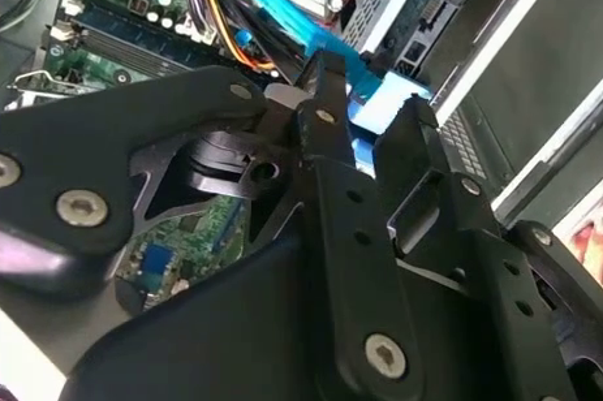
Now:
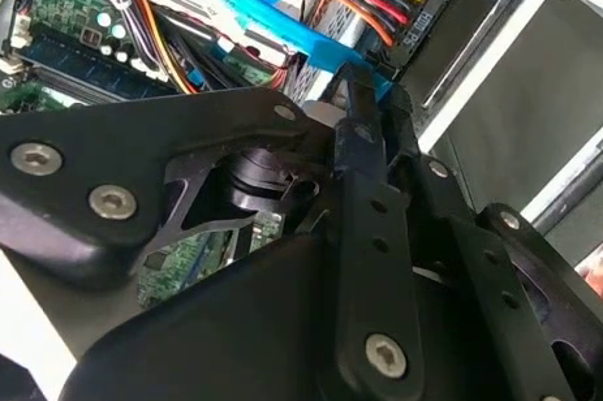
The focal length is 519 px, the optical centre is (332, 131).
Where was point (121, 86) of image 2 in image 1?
[167, 50]
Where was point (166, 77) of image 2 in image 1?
[210, 40]
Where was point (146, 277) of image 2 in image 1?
[179, 240]
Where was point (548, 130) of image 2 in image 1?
[570, 71]
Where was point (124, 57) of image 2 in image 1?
[169, 23]
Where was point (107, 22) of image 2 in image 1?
out of view
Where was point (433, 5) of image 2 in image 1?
out of view
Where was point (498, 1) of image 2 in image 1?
out of view
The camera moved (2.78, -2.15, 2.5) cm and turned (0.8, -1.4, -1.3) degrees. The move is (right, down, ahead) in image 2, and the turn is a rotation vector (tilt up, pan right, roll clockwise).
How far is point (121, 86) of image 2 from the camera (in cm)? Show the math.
In image 1: (167, 50)
Lens distortion: small
Corrected for the turn = (167, 50) rotated by (-0.8, 1.4, 1.3) degrees = (183, 54)
Shift in x = 183 - 121 = 62 px
Pixels from centre = 183 - 332 = -149 px
Depth = (focal length * move right - pixels from centre * move ahead) / shift = (519 * 2.78 - (-149) * 2.5) / 62 = (1442.82 - (-372.5)) / 62 = 1815.32 / 62 = 29.3 cm
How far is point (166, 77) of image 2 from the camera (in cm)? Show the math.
In image 1: (210, 40)
Lens distortion: small
Corrected for the turn = (210, 40) rotated by (-0.8, 1.4, 1.3) degrees = (226, 45)
Shift in x = 226 - 166 = 60 px
Pixels from centre = 226 - 332 = -106 px
Depth = (focal length * move right - pixels from centre * move ahead) / shift = (519 * 2.78 - (-106) * 2.5) / 60 = (1442.82 - (-265)) / 60 = 1707.82 / 60 = 28.5 cm
